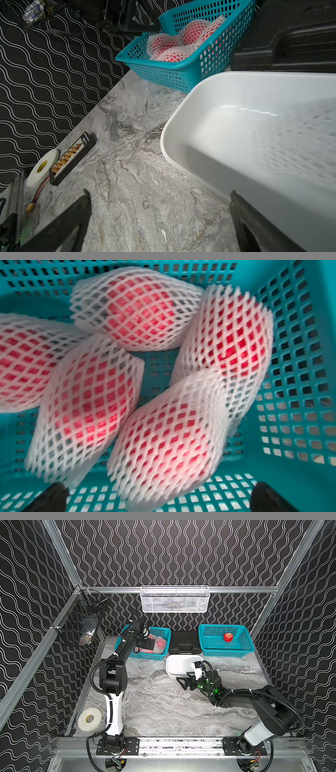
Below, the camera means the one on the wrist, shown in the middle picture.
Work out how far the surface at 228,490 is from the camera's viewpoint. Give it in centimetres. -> 19.0
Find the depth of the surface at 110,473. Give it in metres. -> 0.169
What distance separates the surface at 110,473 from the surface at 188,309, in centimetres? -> 15.5
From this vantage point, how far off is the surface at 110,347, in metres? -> 0.172
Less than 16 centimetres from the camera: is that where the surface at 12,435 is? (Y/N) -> N
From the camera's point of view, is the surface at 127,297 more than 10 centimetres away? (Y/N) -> Y
